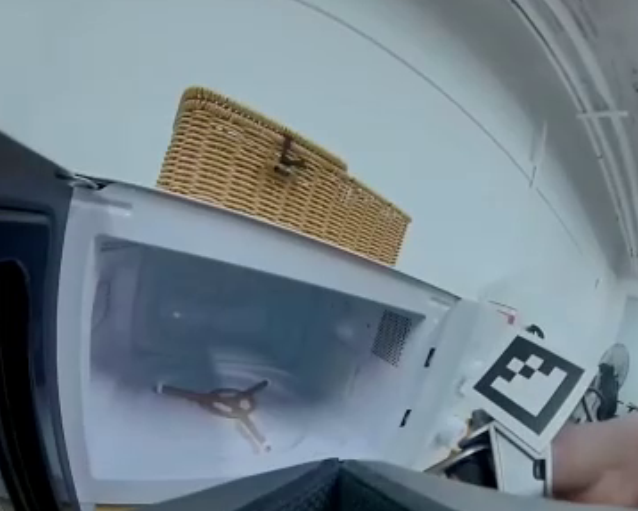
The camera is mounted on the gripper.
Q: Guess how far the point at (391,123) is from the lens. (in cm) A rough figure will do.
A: About 129 cm from the camera.
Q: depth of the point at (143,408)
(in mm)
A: Roughly 235 mm.
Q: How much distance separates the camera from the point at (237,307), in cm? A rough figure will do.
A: About 44 cm from the camera.
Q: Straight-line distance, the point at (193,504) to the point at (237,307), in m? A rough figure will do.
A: I'd say 0.40 m.
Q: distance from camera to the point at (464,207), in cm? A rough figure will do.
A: Estimated at 148 cm.
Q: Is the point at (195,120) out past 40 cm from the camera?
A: No.
